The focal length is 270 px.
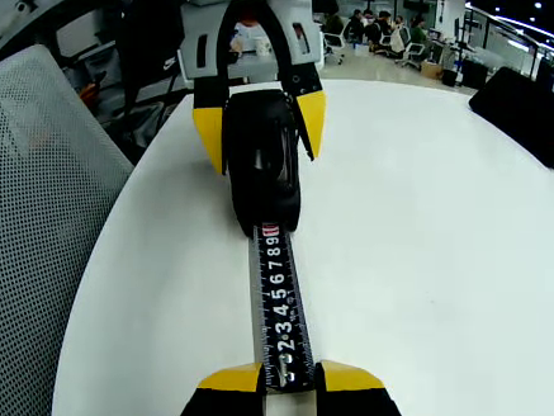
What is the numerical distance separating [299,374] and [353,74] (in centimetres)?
376.7

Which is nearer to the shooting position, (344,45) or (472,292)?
(472,292)

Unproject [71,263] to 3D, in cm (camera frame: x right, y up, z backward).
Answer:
(-18.6, -4.3, -18.8)

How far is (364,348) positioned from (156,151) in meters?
0.304

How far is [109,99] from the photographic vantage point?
101.1 centimetres

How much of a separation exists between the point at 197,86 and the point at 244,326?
0.502 feet

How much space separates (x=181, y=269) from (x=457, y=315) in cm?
17.9

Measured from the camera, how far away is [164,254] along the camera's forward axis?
179 millimetres

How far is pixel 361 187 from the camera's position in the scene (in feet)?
0.733

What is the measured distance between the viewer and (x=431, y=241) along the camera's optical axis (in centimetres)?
17.3

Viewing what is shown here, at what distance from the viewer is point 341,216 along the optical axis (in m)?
0.197

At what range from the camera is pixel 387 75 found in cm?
328.6

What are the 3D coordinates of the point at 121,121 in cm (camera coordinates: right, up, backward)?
(-79.2, 46.5, -116.7)

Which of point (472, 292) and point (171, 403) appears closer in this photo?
point (171, 403)

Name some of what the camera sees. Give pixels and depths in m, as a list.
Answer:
- blade (275, 296): 0.138 m
- tape measure case (259, 162): 0.151 m

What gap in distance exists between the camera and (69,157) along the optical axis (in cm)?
20.9

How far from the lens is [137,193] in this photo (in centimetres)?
24.1

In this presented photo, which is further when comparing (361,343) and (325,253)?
(325,253)
